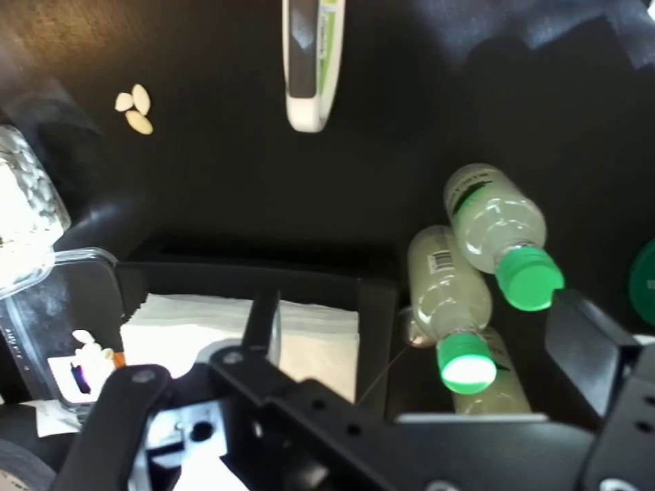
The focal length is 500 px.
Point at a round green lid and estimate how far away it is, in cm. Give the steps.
Position in the image: (527, 271)
Edge pixels: (504, 296), (553, 262)
Span in pixels = sqrt((553 - 504)^2 + (296 - 262)^2) = 60 px
Physical span ≈ 2.5 cm
Distance from the camera = focal length * physical span / span in pixels = 500 * 2.5 / 60 = 20.8 cm
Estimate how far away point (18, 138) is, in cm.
40.0
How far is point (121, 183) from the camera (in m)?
0.407
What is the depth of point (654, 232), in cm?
36.8
